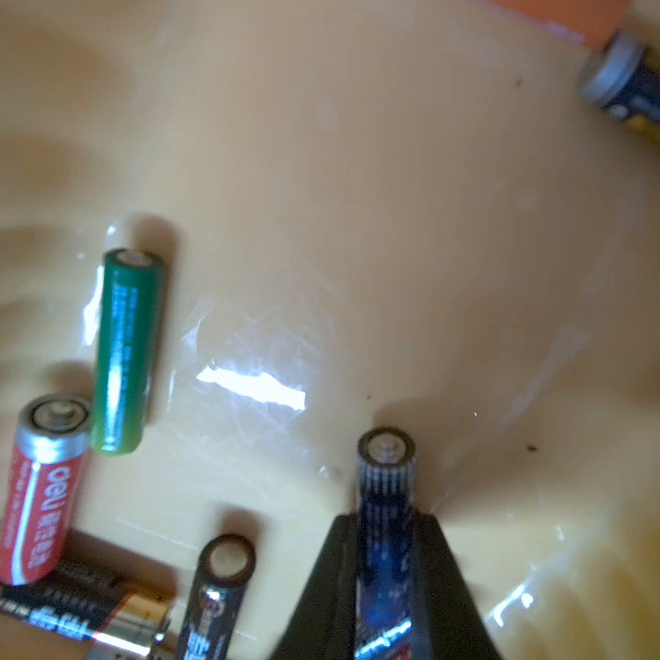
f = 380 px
The green cylindrical battery at 134,269, length end to end (centimeters)? Reply in plain English.
Answer:
About 4.3 cm.
For the black battery at 229,559 and the green cylindrical battery at 134,269, which is farther from the camera? Reply in plain English.
Answer:
Farther: the black battery
